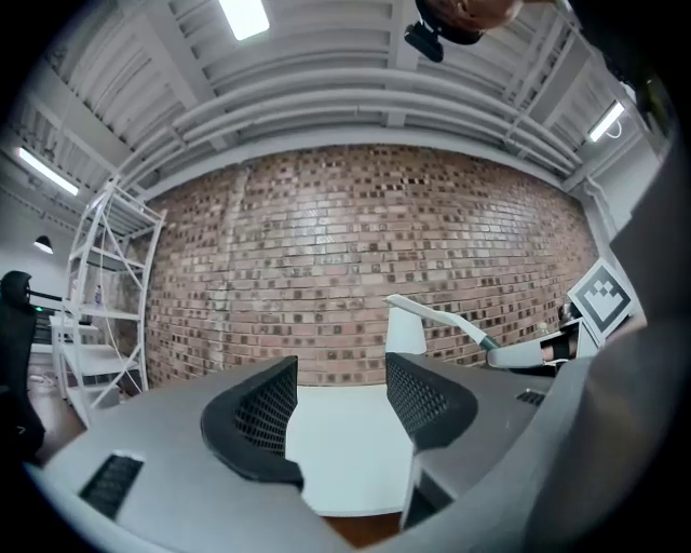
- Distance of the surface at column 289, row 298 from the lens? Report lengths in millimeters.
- ~824 mm
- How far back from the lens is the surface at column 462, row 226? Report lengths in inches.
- ~35.8 in
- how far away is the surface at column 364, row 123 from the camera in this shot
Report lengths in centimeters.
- ~120.1 cm
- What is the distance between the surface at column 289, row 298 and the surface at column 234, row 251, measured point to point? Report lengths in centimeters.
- ~49.3 cm
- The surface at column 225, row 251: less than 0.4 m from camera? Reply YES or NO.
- NO
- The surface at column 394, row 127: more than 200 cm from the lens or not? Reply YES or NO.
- NO
